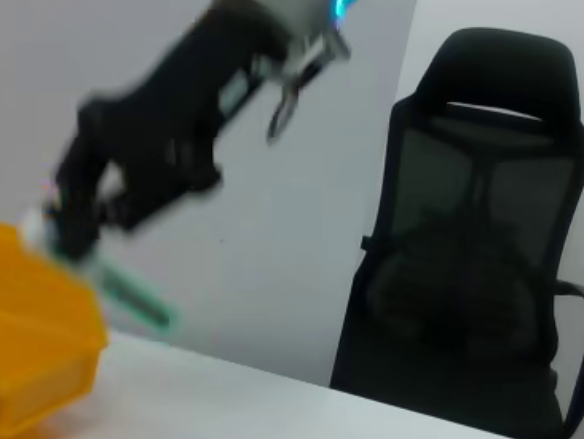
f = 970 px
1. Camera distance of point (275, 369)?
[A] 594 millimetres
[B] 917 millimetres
B
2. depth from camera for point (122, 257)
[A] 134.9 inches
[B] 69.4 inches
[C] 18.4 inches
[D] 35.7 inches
D
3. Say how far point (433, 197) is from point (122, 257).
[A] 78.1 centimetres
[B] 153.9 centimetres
B
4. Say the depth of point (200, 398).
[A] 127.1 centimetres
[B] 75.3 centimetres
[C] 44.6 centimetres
B
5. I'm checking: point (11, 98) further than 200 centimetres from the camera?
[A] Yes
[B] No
B
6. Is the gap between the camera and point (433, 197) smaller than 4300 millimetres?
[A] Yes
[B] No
A
